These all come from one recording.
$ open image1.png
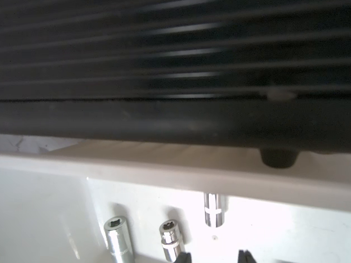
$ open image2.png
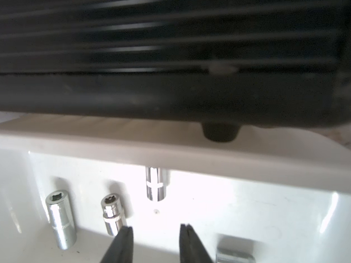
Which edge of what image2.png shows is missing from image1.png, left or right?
right
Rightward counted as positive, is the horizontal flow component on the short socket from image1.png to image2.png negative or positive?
negative
